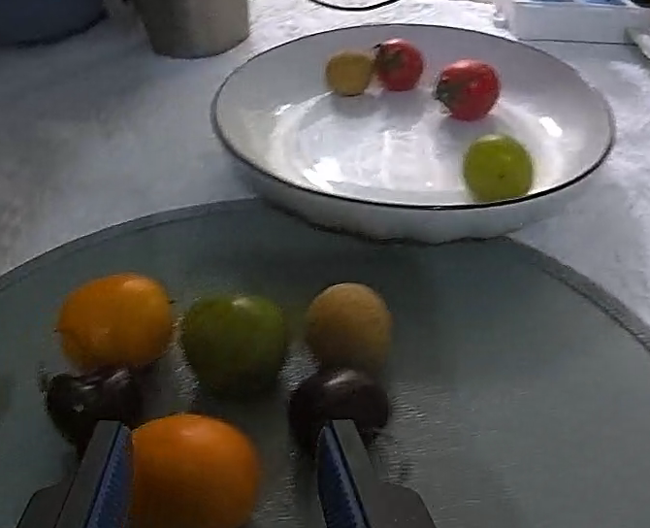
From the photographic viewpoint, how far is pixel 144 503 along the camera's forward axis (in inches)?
5.11

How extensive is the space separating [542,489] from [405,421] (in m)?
0.05

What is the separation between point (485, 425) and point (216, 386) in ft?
0.26

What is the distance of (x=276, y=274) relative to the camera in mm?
218

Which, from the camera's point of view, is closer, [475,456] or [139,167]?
[475,456]

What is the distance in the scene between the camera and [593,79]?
324 millimetres

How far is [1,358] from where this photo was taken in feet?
0.63

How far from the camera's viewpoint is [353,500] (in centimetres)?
9.5

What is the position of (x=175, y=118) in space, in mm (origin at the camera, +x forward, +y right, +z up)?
(311, -80, 80)

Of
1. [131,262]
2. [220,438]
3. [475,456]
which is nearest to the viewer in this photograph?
[220,438]

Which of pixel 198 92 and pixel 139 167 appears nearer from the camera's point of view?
pixel 139 167

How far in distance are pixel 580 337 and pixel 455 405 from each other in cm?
5.3

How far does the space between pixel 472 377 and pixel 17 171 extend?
247 millimetres

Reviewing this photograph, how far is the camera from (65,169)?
281 millimetres

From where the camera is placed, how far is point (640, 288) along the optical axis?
20.5 cm

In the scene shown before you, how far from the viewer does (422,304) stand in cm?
20.3

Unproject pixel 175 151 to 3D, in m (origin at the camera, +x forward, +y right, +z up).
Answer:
(0.286, -0.073, 0.056)

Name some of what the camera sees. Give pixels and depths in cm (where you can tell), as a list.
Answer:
- brown fruit [349,326]: 17.1 cm
- white plate [281,150]: 26.7 cm
- green fruit [234,343]: 16.5 cm
- round grey glass disc [570,471]
- yellow fruit [349,72]: 29.5 cm
